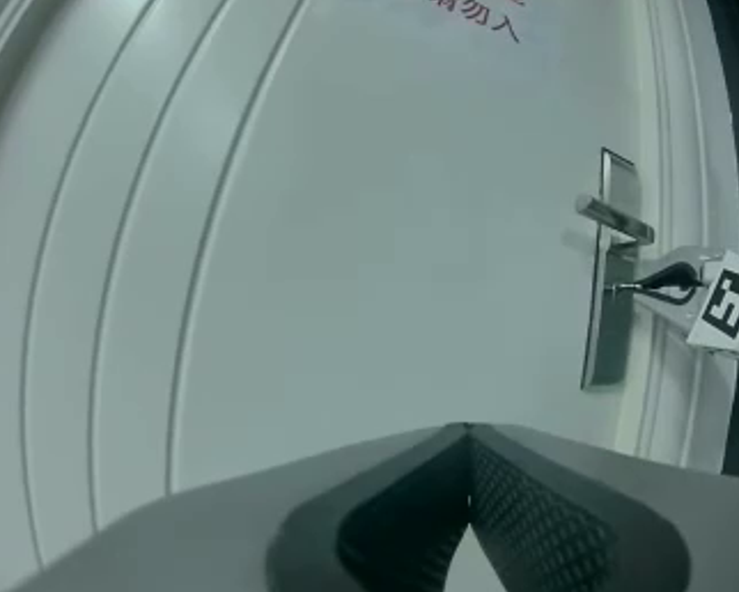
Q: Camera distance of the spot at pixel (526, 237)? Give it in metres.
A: Around 0.357 m.
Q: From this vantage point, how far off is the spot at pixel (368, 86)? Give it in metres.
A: Around 0.328 m.
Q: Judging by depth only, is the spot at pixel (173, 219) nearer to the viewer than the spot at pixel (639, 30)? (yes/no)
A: Yes.
